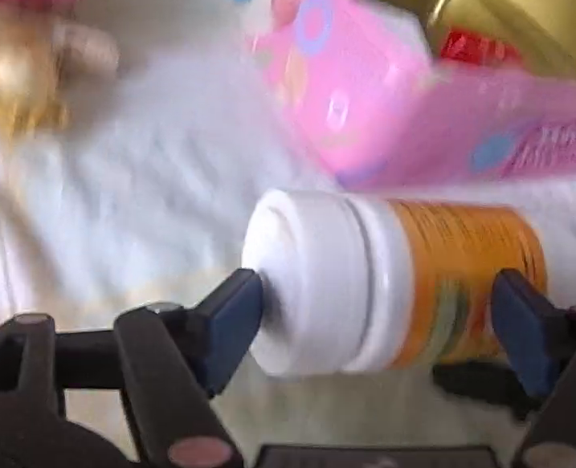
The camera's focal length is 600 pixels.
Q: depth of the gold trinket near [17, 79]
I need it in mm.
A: Around 197 mm.
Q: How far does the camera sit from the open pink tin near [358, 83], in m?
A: Around 0.242 m.
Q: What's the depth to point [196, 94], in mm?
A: Close to 270 mm.
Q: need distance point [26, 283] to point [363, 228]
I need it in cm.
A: The distance is about 10.5 cm.
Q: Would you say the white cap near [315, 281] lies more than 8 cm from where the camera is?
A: yes
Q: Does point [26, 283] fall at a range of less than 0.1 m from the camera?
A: no
